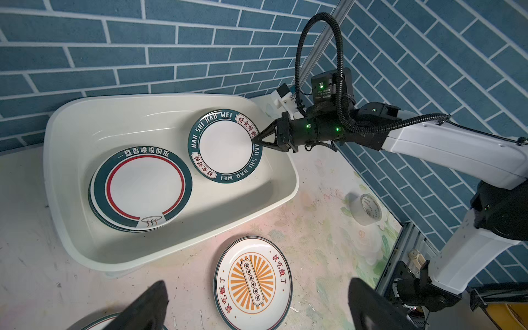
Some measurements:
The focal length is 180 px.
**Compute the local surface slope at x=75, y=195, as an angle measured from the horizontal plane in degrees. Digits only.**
83

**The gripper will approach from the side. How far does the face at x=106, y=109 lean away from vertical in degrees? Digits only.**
10

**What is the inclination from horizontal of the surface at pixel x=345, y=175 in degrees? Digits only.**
0

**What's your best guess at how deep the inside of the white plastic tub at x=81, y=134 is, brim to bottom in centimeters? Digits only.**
8.9

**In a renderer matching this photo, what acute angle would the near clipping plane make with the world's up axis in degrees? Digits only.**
47

